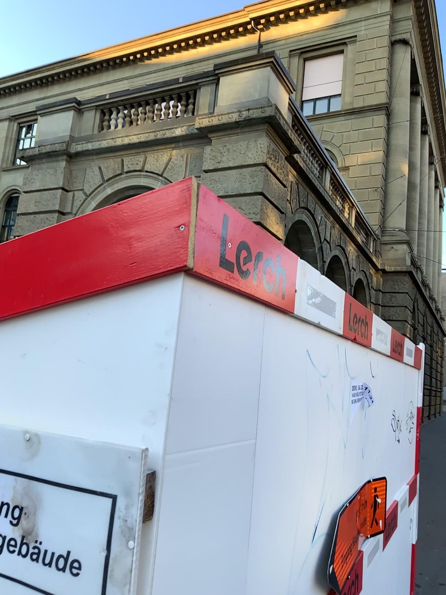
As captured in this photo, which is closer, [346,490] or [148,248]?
[148,248]

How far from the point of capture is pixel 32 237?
910 millimetres

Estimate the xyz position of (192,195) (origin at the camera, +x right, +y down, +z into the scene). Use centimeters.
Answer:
(-5, -16, 81)

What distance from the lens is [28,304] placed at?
91 centimetres

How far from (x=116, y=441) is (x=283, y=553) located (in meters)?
0.71

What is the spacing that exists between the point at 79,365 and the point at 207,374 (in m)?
0.22

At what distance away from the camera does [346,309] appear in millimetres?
1745

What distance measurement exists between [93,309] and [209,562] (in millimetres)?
502

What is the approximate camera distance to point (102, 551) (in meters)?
0.71

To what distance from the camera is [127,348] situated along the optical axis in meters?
0.82

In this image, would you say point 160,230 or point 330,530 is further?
point 330,530

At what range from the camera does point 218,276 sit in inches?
34.6

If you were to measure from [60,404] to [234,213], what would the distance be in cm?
46

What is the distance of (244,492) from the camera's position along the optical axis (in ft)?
3.33

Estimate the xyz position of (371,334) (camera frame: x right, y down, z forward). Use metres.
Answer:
(0.65, 0.19, 2.16)

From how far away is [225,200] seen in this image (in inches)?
62.6

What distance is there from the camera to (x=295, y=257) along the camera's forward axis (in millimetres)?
1255

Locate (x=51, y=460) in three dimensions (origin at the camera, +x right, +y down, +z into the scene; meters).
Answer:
(-0.27, 0.27, 0.78)

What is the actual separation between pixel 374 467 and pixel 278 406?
54.0 inches

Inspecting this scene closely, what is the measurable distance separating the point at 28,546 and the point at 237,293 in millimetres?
554

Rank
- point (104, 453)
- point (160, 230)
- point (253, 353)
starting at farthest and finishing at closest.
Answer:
point (253, 353), point (160, 230), point (104, 453)

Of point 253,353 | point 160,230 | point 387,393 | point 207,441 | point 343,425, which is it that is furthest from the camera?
point 387,393

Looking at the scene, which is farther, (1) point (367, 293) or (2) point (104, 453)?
(1) point (367, 293)
